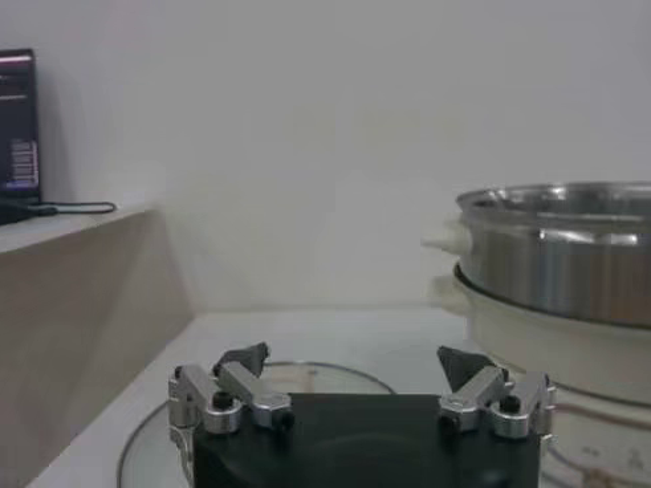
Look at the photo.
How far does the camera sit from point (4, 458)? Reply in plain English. I'd say 94.7 cm.
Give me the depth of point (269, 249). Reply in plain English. It's about 80.6 cm away.
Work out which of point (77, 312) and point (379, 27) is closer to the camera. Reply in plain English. That's point (379, 27).
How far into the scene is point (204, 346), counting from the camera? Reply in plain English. 67.5 cm from the camera.
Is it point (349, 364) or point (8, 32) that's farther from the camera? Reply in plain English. It would be point (8, 32).
